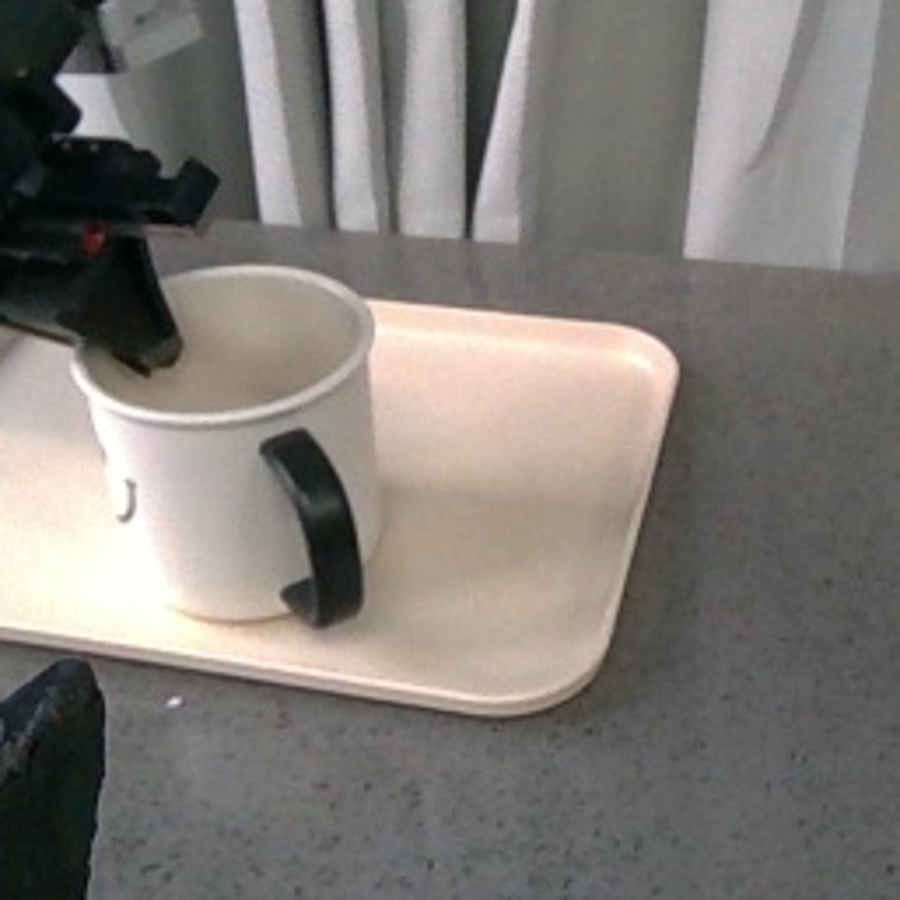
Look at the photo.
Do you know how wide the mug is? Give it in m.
0.082
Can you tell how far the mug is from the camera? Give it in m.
0.404
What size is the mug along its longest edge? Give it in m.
0.118
